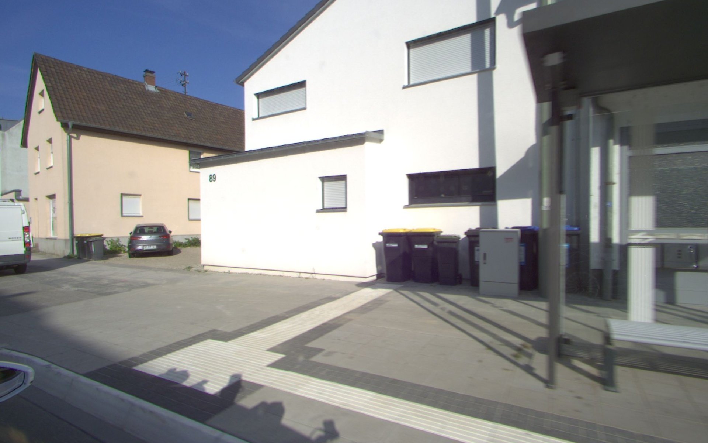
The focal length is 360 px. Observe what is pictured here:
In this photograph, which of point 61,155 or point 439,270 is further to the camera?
point 61,155

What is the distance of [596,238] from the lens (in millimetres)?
5514

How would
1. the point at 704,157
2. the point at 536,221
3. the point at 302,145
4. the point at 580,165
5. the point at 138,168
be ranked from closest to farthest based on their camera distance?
the point at 704,157 < the point at 580,165 < the point at 536,221 < the point at 302,145 < the point at 138,168

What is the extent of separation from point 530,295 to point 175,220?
20042 millimetres

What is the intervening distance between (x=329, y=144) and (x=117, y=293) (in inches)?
220

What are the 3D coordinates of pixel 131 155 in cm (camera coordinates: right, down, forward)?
(-1176, -371, 1912)

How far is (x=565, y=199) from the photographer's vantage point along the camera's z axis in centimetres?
332

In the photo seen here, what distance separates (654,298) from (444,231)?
4631 millimetres

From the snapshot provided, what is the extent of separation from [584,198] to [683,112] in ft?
5.89

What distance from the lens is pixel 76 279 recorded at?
9.97 m

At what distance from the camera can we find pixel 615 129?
5315 mm

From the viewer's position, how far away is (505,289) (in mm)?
5874

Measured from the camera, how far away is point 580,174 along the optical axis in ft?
20.7

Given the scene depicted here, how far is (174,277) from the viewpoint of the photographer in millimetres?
9523

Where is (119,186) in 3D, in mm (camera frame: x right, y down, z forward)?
(-12114, -2054, 18651)

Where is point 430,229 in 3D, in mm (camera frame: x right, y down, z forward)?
(1605, 13, 7626)

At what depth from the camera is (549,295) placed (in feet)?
18.3

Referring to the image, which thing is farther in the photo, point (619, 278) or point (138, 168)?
point (138, 168)

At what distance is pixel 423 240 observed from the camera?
7260 millimetres

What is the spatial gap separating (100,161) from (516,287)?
20.0 m

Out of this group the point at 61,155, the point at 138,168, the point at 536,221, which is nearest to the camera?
the point at 536,221

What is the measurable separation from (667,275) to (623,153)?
1785 millimetres

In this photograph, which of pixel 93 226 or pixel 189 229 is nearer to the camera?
pixel 93 226
